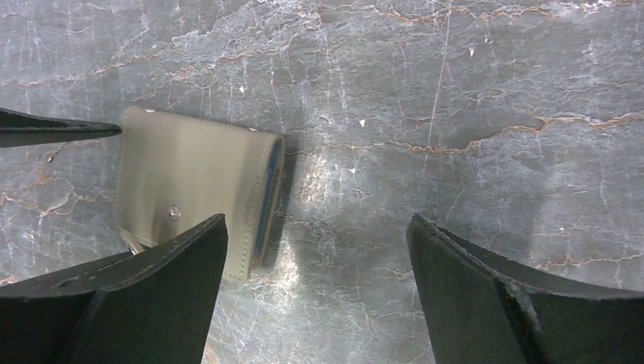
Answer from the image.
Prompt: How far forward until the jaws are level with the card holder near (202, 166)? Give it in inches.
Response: 1.4

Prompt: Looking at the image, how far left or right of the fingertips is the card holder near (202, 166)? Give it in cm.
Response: left: 6.1

